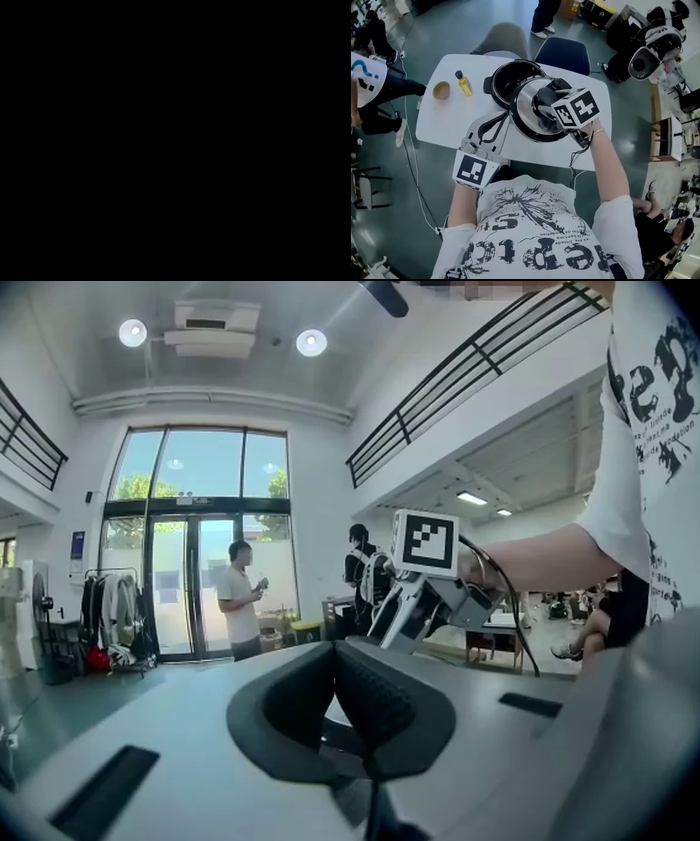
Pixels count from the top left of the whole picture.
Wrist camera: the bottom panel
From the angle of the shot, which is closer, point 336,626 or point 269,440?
point 336,626

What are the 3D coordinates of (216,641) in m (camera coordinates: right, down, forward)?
(-2.400, 1.508, 2.763)

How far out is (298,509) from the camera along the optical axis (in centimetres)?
362.4

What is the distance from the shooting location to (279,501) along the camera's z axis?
142.30 inches

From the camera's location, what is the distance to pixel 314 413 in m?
3.67

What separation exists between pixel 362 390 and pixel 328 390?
2.734ft

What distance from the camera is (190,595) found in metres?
2.64

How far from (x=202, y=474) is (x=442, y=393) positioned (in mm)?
4539

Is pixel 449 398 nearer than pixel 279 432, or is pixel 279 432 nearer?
pixel 449 398

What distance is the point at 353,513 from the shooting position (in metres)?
4.09

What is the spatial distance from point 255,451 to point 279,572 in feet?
9.20

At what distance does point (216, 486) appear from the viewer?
9.988ft

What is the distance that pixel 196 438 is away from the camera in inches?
112.52

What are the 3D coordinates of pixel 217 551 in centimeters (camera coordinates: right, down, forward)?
(-245.9, -15.7, 297.4)

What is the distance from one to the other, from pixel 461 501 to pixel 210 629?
6234 millimetres

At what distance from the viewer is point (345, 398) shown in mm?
3775

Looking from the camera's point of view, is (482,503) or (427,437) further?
(482,503)

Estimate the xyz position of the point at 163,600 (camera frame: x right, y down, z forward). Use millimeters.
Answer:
(-3308, 741, 2381)

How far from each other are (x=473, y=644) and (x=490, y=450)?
2913 mm

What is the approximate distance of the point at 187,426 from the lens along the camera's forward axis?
8.899 feet

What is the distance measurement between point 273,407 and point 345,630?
15.976ft
